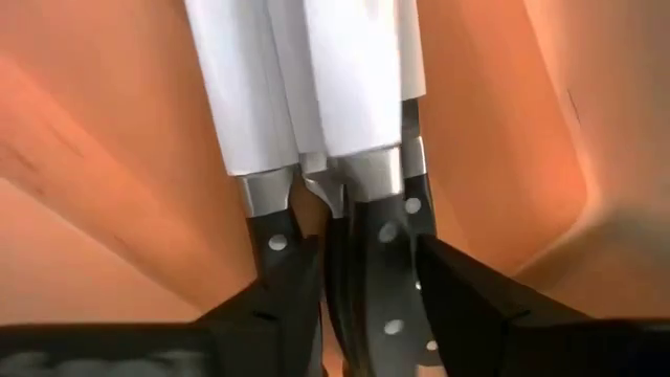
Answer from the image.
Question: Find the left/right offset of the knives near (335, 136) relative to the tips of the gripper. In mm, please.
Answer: left by 12

